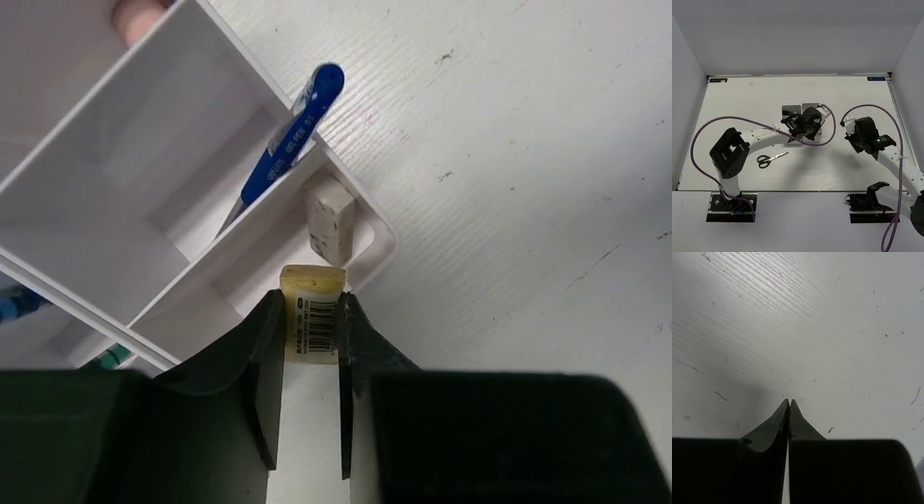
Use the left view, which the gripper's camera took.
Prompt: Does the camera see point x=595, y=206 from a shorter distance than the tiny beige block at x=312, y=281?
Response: Nope.

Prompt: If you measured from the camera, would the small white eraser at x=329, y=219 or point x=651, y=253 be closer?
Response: small white eraser at x=329, y=219

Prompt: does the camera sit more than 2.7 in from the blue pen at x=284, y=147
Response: Yep.

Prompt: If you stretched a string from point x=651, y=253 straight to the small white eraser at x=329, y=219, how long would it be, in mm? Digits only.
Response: 182

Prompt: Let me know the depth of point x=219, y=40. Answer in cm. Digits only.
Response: 12.9

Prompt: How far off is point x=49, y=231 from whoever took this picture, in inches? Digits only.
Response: 5.7

